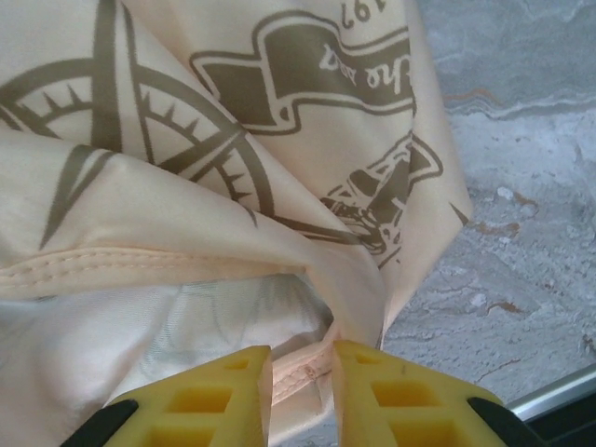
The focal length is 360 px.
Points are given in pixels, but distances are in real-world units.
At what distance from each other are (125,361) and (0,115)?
72 mm

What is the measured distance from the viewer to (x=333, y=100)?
8.7 centimetres

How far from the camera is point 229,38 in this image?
8.0cm

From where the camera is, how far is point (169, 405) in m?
0.07

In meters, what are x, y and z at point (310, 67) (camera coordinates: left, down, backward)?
(-0.003, -0.036, -0.084)

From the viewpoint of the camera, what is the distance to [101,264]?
0.255ft

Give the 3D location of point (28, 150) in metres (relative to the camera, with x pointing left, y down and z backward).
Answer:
(0.053, -0.014, -0.070)

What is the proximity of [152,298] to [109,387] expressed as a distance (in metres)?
0.03

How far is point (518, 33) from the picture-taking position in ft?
0.36

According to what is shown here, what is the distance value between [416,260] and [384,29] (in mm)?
64

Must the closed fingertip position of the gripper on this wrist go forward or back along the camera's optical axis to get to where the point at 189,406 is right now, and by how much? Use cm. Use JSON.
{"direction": "back", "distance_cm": 2.1}

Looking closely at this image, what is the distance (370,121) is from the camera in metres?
0.09

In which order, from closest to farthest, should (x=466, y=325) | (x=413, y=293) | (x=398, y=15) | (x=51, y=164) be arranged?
(x=51, y=164), (x=398, y=15), (x=413, y=293), (x=466, y=325)

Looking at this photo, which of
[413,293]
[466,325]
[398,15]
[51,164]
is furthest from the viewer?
[466,325]

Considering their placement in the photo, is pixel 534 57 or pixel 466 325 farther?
pixel 466 325

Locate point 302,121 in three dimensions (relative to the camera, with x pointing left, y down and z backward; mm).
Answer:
(-1, -25, -89)

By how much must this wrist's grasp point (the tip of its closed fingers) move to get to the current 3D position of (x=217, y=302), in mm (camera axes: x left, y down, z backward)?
(24, -13, -9)

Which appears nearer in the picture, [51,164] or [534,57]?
[51,164]

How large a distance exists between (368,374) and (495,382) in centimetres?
10.6

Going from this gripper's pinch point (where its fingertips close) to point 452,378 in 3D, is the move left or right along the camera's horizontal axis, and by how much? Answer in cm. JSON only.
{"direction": "right", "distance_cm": 2.9}

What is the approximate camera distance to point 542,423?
6.15 inches

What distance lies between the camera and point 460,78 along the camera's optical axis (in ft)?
0.37

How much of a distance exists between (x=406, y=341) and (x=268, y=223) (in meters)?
0.09

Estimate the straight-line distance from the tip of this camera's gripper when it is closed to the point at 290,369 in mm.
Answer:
17

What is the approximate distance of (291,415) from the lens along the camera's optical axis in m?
0.12

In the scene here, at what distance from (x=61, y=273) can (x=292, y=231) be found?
0.168ft

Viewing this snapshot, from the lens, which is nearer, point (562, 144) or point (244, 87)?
point (244, 87)
